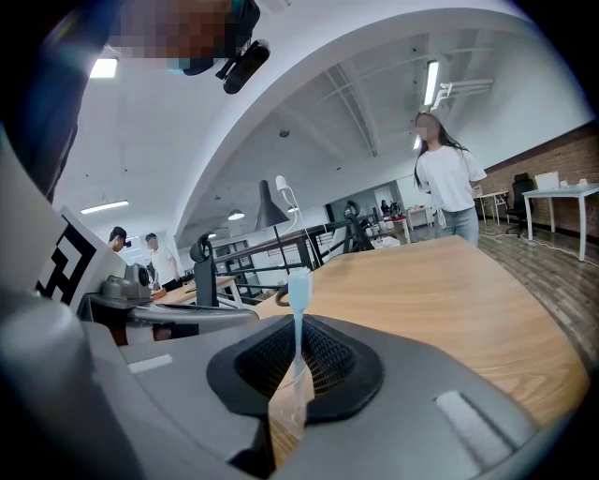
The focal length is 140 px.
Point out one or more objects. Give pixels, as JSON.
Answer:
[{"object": "person", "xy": [448, 183]}, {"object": "cup", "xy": [292, 398]}, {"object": "white toothbrush", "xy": [298, 292]}]

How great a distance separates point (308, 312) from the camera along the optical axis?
0.39 meters

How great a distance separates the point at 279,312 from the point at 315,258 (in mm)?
585

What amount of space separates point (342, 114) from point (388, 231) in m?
2.93

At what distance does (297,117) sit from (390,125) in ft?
9.07

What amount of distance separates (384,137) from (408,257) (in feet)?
16.35

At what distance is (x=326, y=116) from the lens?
8.219ft

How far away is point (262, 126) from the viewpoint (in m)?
2.31

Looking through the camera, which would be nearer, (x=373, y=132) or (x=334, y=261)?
(x=334, y=261)

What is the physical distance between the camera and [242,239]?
191.31 inches

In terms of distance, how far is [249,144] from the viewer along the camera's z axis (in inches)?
106.70

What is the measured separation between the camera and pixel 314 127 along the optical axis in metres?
2.78

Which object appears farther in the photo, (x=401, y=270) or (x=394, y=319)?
(x=401, y=270)

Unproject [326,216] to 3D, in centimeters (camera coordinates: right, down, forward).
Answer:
(91.9, -92.3, 488.8)

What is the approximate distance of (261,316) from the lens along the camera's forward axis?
17.11 inches

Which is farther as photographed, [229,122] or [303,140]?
[303,140]

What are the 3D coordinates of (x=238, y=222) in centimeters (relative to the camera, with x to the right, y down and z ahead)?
(-226.0, -71.5, 488.1)

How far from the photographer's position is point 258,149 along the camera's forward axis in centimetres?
297.4
